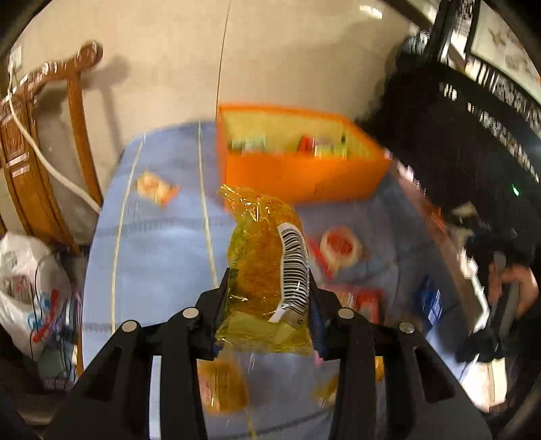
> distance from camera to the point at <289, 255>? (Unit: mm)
approximately 108 mm
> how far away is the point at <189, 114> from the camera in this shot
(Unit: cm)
approximately 46.7 cm
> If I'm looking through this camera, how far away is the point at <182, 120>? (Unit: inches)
approximately 18.5 in
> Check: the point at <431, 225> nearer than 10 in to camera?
no
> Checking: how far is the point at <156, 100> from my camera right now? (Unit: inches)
approximately 16.0 in
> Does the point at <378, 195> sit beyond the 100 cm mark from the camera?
no
